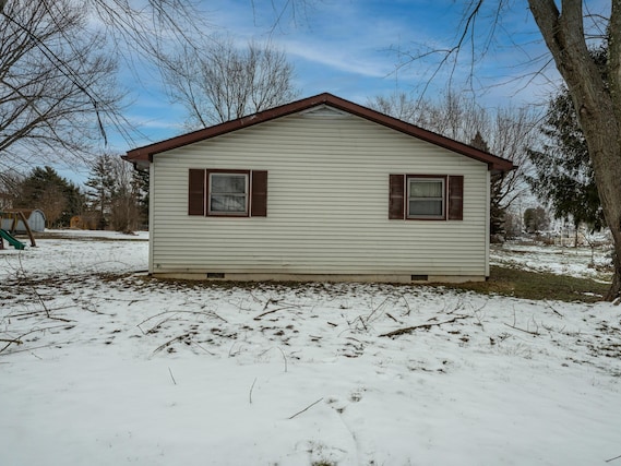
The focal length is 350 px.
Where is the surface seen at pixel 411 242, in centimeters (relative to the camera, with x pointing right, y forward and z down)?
(252, 855, 24)

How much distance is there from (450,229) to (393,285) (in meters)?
2.03

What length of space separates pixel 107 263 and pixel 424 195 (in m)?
9.88

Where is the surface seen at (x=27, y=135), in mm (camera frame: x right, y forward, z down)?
(-9152, 11664, -3154)

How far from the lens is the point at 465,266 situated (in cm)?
855

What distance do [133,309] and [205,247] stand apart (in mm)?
3168

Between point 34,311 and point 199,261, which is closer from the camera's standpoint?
point 34,311

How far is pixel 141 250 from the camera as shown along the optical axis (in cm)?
1642

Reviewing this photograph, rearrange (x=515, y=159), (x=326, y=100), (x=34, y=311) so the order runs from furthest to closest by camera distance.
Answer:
(x=515, y=159), (x=326, y=100), (x=34, y=311)

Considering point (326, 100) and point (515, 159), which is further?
point (515, 159)

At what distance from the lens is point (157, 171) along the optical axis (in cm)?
835

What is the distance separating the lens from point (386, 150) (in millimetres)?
8514

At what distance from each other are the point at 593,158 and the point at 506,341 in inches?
160

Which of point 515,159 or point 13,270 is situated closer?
point 13,270

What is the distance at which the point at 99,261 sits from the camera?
1187 cm

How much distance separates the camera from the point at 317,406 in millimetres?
2584

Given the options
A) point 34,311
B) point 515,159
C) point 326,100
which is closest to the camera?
point 34,311

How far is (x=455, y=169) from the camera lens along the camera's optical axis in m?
8.50

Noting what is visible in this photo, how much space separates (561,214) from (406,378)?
11143mm

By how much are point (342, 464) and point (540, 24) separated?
7.61m

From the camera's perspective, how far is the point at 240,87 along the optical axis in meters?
21.5

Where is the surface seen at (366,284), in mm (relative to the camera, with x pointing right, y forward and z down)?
(1331, 8262, 1218)

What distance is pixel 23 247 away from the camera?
14328mm
